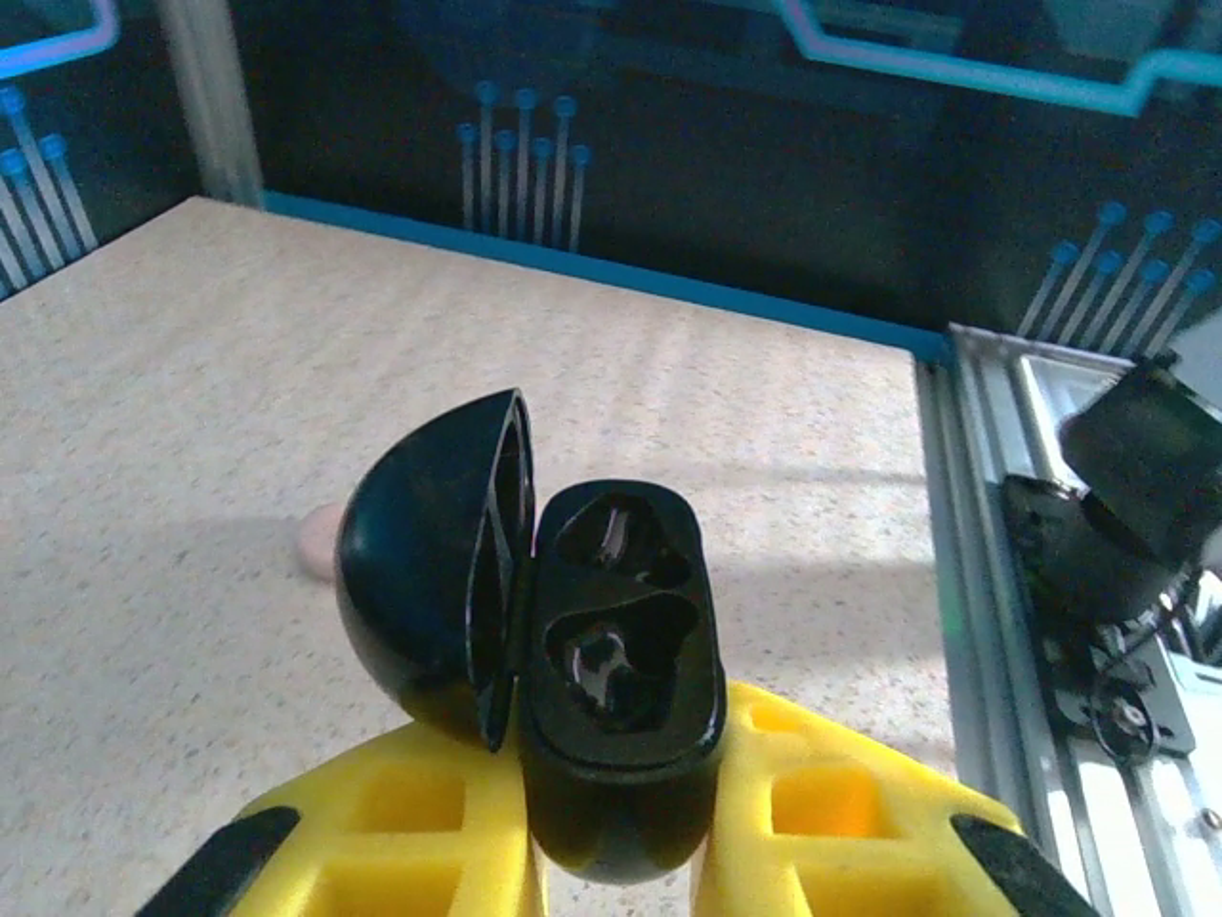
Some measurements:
A gripper closing on the round black charging case near (468, 606) needs an opening of about 4.4 centimetres.
The camera sees the lid near (440, 520) at a depth of 6.7 centimetres.
The round black charging case near (468, 606) is at a depth of 6.1 centimetres.
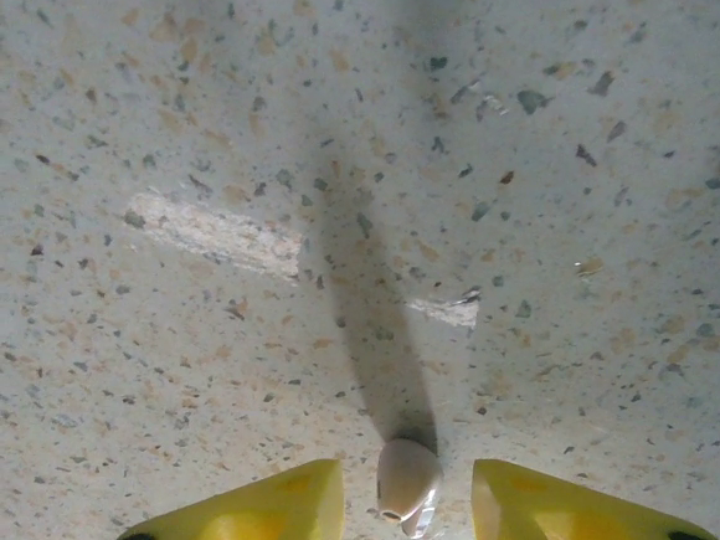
A gripper closing on the small pale earbud near (410, 469) needs an opening of about 1.4 centimetres.
The camera sees the small pale earbud near (410, 469) at a depth of 10.2 centimetres.
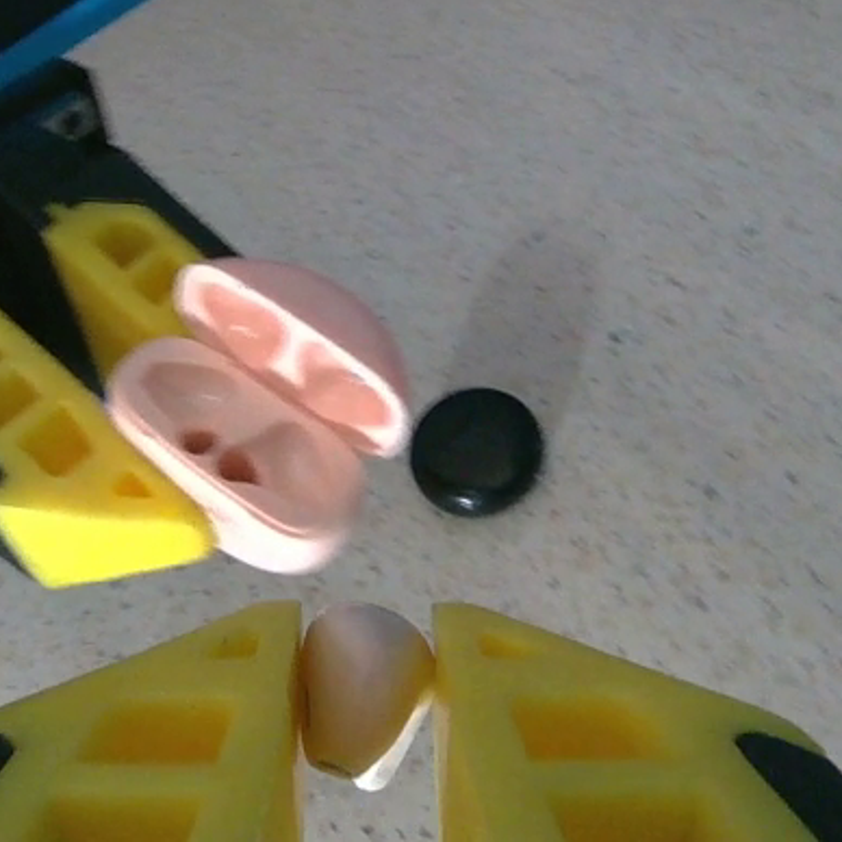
A gripper closing on the pale pink oval case near (257, 413) needs an opening of about 4.3 centimetres.
The camera sees the black round disc near (478, 441) at a depth of 30.0 centimetres.
